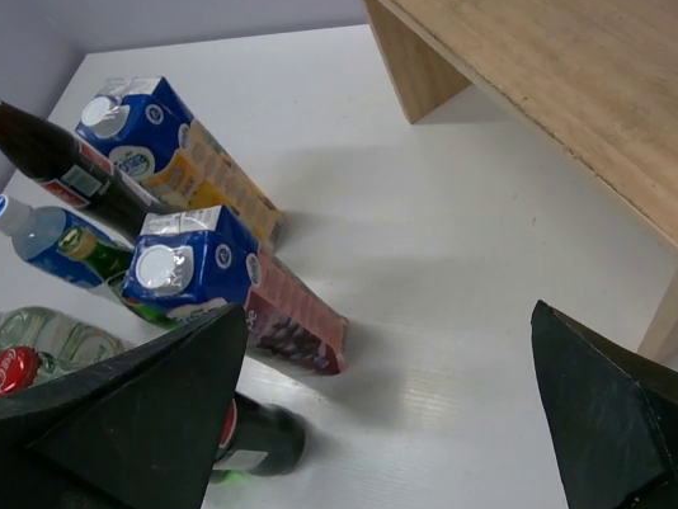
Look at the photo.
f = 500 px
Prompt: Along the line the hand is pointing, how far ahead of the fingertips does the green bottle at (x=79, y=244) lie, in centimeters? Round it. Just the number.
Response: 19

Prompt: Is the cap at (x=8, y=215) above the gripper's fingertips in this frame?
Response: Yes.

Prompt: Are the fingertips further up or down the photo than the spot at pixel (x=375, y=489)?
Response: Up.

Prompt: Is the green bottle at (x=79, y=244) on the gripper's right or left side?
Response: left

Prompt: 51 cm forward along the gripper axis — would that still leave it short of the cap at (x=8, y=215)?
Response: No.

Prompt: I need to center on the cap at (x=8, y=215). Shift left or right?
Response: left

